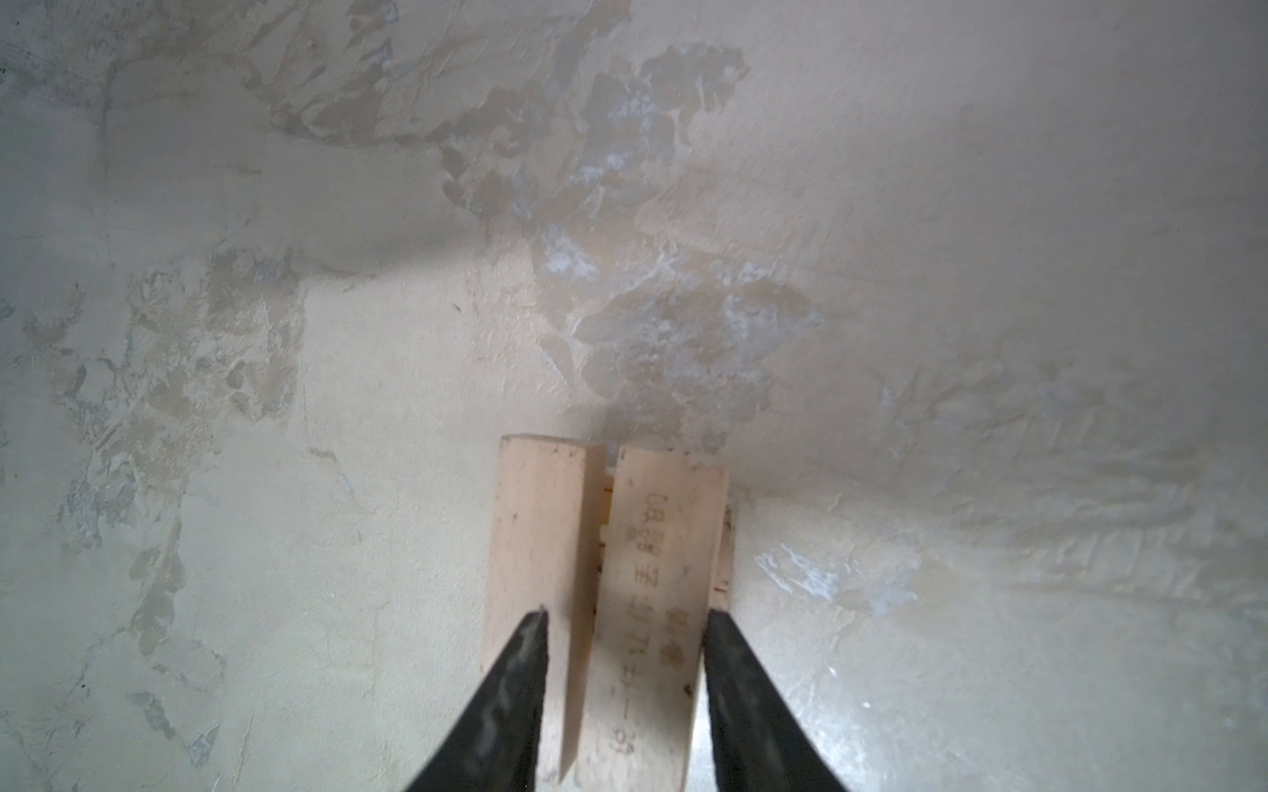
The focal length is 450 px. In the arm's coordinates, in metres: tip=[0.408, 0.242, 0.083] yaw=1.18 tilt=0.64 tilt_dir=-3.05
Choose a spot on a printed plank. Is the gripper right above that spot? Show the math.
Printed plank: pixel (661, 534)
Going straight down, the gripper lands at: (630, 632)
Error right in the picture ≈ 0.008 m
Error up in the picture ≈ 0.021 m
Picture right, in the arm's axes = (cos(yaw), sin(yaw)) = (cos(1.18), sin(1.18)) = (0.381, 0.925)
Picture up, in the arm's axes = (-sin(yaw), cos(yaw)) = (-0.925, 0.381)
Move = error right × picture right + error up × picture up = 0.008 × (0.381, 0.925) + 0.021 × (-0.925, 0.381) = (-0.016, 0.015) m
Target = tip + move = (0.408, 0.242) + (-0.016, 0.015) = (0.392, 0.257) m
Length of the move = √((-0.016)² + 0.015²) = 0.022 m
Lined up (within 0.02 m)? 0.022 ≥ 0.02, so no
